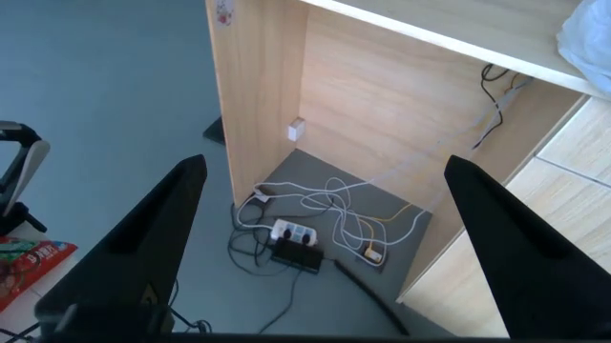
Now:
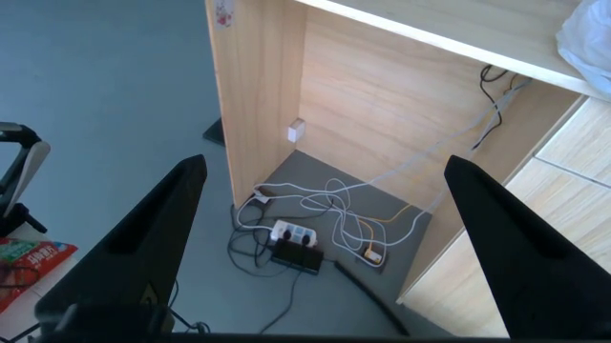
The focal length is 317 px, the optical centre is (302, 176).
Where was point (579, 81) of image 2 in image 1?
[581, 80]
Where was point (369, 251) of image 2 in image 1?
[370, 250]
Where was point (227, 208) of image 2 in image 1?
[227, 207]
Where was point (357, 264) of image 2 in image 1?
[357, 263]
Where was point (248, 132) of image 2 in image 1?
[249, 131]
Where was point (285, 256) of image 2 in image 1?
[286, 255]
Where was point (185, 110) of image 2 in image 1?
[185, 109]
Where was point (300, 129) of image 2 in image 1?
[300, 128]
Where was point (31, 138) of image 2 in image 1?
[31, 137]
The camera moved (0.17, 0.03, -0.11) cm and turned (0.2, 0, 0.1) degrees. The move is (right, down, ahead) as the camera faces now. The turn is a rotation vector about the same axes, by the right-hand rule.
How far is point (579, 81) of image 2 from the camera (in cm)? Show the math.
In image 1: (581, 80)
Lens distortion: small
With the camera's turn undone = (581, 80) rotated by (-0.2, 0, -0.1) degrees = (581, 81)
Shift in x = 581 - 579 = 2 px, too small to triangulate
Depth by eye ~ 46.3 cm
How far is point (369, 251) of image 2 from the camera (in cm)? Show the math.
In image 1: (370, 250)
Lens distortion: small
With the camera's turn undone = (370, 250) rotated by (-0.2, 0, -0.1) degrees = (370, 251)
Shift in x = 370 - 369 = 1 px, too small to triangulate
Depth by eye ~ 128.8 cm
